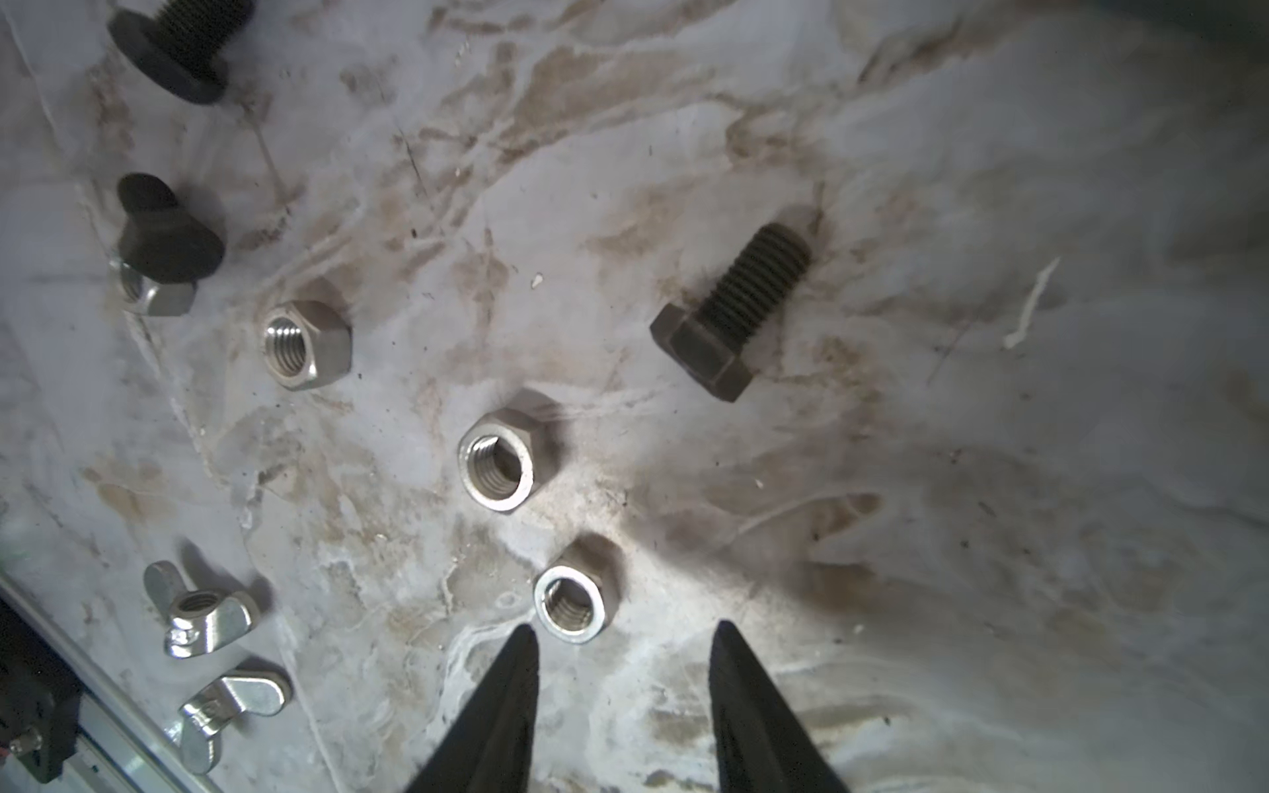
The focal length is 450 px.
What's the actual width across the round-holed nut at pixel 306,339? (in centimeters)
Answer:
2.7 centimetres
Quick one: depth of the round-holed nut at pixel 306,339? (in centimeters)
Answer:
13.2 centimetres
